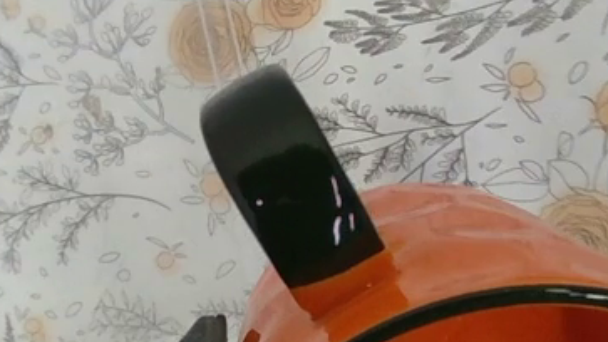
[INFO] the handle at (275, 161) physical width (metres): 0.014
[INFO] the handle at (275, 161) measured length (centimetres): 3.0
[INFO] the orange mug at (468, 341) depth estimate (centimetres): 17.5
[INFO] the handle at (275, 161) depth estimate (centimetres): 9.4
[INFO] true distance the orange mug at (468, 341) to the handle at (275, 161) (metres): 0.100
